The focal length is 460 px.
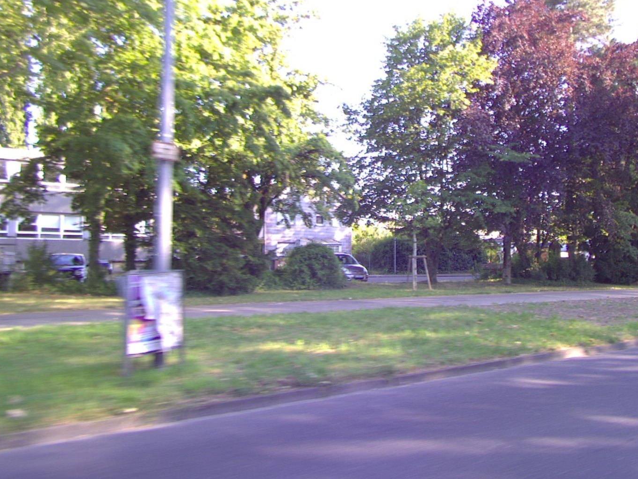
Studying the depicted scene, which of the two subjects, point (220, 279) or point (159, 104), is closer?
point (159, 104)

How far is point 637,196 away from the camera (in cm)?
2615

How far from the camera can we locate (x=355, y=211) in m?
24.2

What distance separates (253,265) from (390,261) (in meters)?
23.4

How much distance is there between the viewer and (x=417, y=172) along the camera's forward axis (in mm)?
20567

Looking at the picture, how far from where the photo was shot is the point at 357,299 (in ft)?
43.9

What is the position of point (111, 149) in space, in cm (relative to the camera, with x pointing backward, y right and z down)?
(-1142, -491, -207)

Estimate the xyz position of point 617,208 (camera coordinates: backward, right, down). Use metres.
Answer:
(-26.48, 18.03, -1.81)

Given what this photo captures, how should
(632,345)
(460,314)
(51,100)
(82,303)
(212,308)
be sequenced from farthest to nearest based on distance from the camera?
(51,100), (82,303), (212,308), (460,314), (632,345)

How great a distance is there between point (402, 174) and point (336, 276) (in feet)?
18.8

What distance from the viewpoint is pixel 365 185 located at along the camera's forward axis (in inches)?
1023

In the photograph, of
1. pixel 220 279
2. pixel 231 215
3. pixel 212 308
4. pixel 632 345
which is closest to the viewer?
pixel 632 345

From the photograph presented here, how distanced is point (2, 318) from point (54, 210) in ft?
92.9

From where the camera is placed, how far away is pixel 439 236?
23.8 m

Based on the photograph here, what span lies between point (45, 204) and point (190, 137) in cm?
2223

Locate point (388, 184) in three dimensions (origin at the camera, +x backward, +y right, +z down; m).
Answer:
(-21.18, 3.22, -2.48)

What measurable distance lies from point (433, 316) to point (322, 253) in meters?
10.7

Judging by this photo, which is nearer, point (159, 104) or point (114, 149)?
point (159, 104)

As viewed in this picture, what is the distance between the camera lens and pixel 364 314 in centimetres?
966

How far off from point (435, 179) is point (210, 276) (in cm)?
1106

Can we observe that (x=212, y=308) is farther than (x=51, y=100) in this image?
No

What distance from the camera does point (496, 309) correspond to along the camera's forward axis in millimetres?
10822

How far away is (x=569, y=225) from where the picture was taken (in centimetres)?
2636
